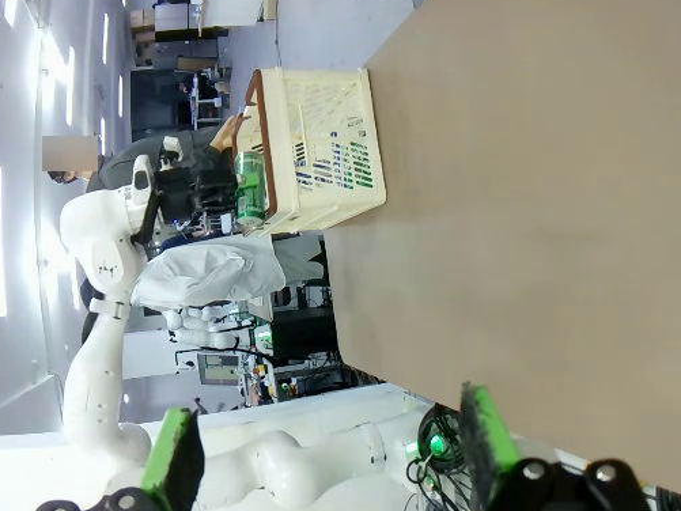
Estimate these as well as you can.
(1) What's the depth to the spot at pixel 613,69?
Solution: About 36cm.
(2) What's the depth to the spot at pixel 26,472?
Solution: About 155cm.
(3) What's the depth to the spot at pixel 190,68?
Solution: About 557cm.
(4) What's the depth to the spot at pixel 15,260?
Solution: About 308cm.
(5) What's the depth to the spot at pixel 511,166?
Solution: About 52cm.
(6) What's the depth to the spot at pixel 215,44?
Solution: About 586cm.
